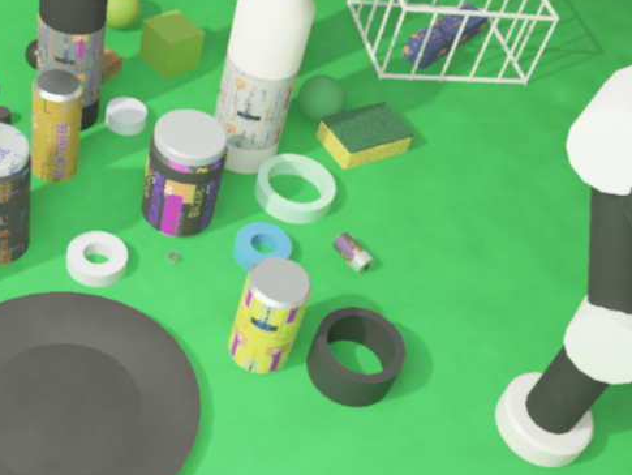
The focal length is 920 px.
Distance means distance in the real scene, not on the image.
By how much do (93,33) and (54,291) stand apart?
0.306 m

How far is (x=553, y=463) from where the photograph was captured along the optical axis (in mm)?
987

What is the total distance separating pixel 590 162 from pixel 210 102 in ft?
2.104

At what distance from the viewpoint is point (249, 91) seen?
109.6 centimetres

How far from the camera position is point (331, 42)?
143.2cm

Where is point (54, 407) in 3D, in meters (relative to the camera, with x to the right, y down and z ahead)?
(-0.254, 0.165, 0.904)

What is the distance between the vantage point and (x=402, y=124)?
1.278 metres

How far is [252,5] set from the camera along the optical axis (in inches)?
40.36

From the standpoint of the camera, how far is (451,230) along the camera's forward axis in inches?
47.70

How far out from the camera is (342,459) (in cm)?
94.4

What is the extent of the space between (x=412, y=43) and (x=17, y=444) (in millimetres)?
859

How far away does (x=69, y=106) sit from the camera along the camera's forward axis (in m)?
1.020

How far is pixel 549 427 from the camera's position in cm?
97.7

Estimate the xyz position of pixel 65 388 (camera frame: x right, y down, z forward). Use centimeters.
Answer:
(-24.8, 14.9, 92.1)

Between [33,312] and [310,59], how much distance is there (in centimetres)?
62.0

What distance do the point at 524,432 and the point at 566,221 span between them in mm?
401

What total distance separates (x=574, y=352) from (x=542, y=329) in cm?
24.9

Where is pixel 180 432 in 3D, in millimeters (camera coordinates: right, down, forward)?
(-132, 190, 905)
